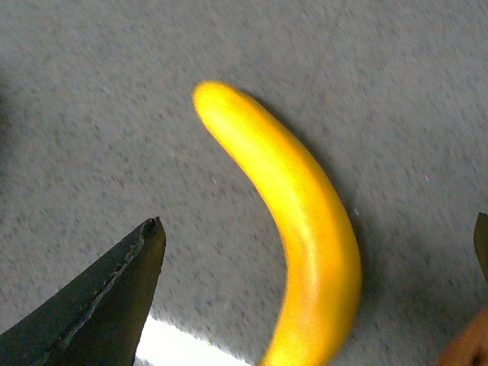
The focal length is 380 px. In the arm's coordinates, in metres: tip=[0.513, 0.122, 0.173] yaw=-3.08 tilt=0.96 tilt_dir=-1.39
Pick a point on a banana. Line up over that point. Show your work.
Banana: at (300, 197)
Going straight down, the gripper lands at: (324, 268)
Gap right in the picture ≈ -0.012 m
Gap up in the picture ≈ 0.037 m
Picture right, in the arm's axes = (cos(yaw), sin(yaw)) = (cos(-3.08), sin(-3.08)) = (-0.998, -0.062)
Picture up, in the arm's axes = (-sin(yaw), cos(yaw)) = (0.062, -0.998)
Move = gap right × picture right + gap up × picture up = -0.012 × (-0.998, -0.062) + 0.037 × (0.062, -0.998) = (0.014, -0.036) m
New position = tip + move = (0.513, 0.122) + (0.014, -0.036) = (0.527, 0.086) m
Length of the move = √(0.014² + (-0.036)²) = 0.039 m
Already lined up (within 0.02 m)? 0.039 ≥ 0.02, so no
